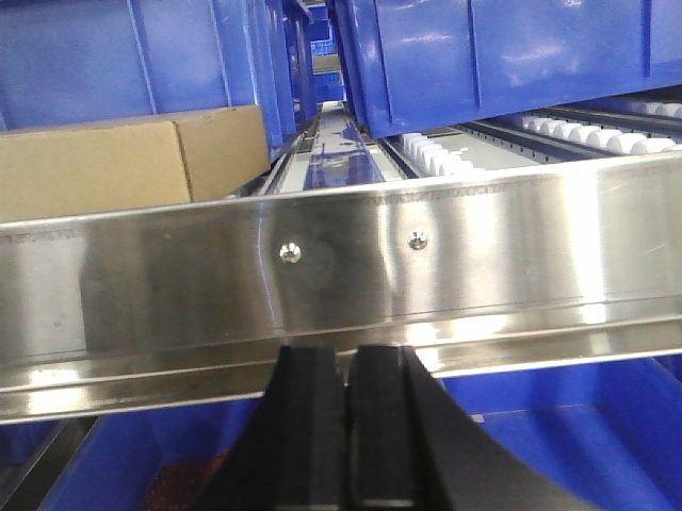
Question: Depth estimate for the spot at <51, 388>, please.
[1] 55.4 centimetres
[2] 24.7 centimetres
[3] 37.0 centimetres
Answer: [2] 24.7 centimetres

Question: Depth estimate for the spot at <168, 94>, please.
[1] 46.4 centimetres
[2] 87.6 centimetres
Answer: [1] 46.4 centimetres

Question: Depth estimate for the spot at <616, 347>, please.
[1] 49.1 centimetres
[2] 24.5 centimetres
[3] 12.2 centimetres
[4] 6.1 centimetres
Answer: [2] 24.5 centimetres

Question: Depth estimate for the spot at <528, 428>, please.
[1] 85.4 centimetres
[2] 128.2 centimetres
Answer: [1] 85.4 centimetres

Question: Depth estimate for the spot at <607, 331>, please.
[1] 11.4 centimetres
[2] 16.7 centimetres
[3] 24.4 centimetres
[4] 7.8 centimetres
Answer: [3] 24.4 centimetres

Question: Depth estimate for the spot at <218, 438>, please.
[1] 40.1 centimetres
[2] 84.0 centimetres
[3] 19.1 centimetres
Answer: [2] 84.0 centimetres

